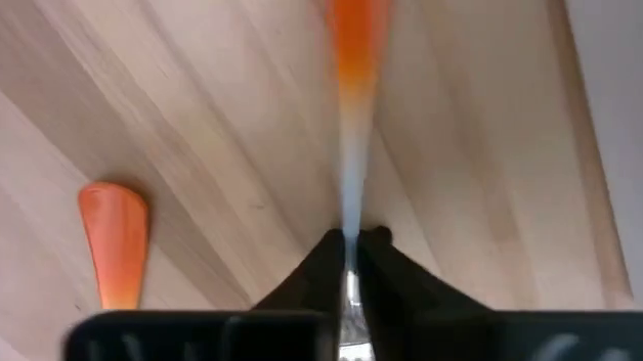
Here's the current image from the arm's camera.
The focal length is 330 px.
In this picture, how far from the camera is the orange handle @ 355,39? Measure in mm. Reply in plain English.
Seen from the camera, the orange handle @ 355,39 lies at a depth of 76 millimetres.
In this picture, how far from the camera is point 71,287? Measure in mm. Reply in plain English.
Seen from the camera, point 71,287 lies at a depth of 106 millimetres.
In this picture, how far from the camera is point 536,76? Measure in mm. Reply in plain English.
Seen from the camera, point 536,76 lies at a depth of 78 millimetres.
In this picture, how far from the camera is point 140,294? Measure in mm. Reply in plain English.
Seen from the camera, point 140,294 lies at a depth of 103 millimetres.
